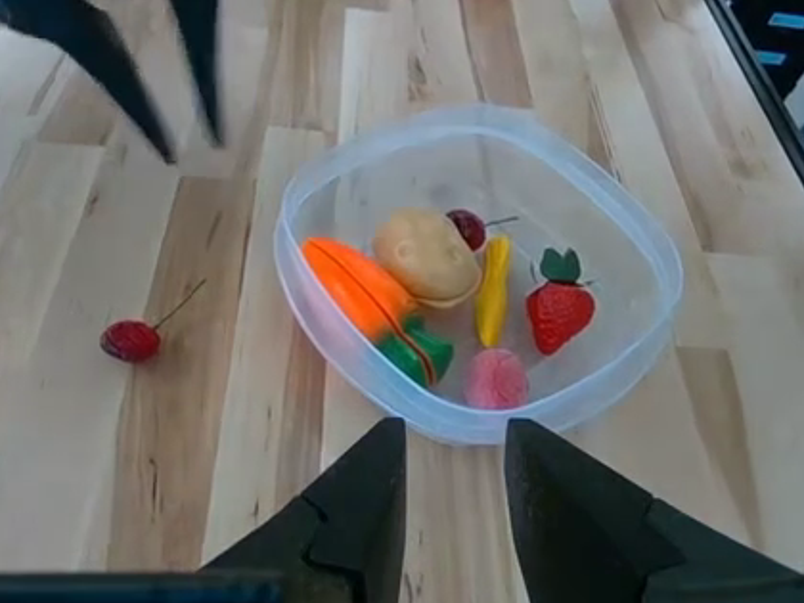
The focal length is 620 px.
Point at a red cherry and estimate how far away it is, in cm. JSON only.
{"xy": [131, 339], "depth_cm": 27.9}
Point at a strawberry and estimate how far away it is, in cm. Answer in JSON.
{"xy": [561, 305], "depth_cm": 29.2}
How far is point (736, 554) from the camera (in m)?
0.06
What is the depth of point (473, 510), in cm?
26.6
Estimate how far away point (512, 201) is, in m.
0.37
